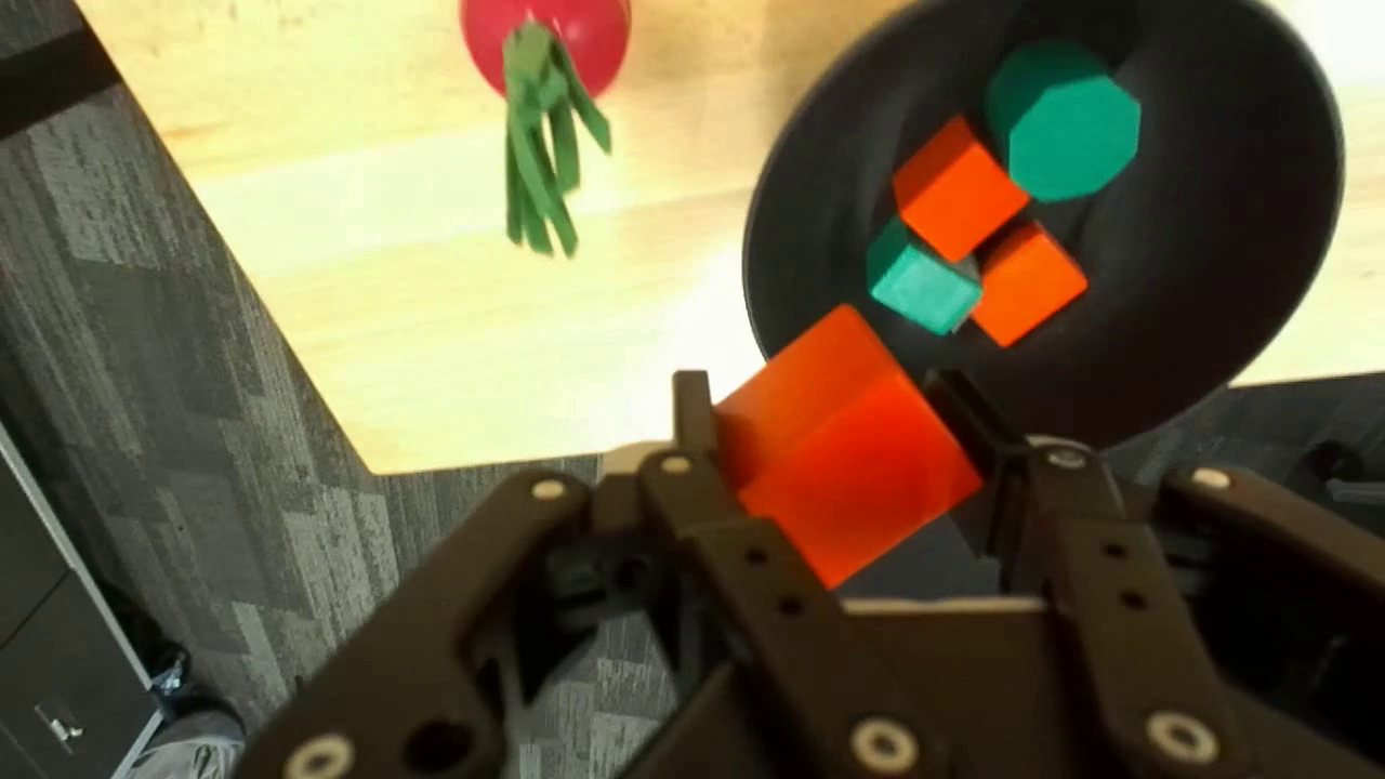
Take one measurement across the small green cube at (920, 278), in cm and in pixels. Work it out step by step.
Real size ~ 4.3 cm
Endpoints: (869, 249), (972, 309)
Size in the image = sqrt((972 - 869)**2 + (309 - 249)**2) = 119 px
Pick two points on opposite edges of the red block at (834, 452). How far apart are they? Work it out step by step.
Real size ~ 4.3 cm
Endpoints: (768, 364), (901, 541)
Size in the image = sqrt((901 - 768)**2 + (541 - 364)**2) = 221 px
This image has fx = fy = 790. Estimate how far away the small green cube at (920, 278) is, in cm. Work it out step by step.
Distance from the camera = focal length * real size / size in the image = 790 * 4.3 / 119 = 28.5 cm
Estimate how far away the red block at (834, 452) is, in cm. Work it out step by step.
Distance from the camera = focal length * real size / size in the image = 790 * 4.3 / 221 = 15.4 cm
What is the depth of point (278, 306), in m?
0.361
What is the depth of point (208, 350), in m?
1.543
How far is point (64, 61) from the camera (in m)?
0.712
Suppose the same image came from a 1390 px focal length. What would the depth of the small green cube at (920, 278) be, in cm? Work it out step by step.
Distance from the camera = focal length * real size / size in the image = 1390 * 4.3 / 119 = 50.2 cm
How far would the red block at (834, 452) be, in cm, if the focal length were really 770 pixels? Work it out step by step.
Distance from the camera = focal length * real size / size in the image = 770 * 4.3 / 221 = 15.0 cm
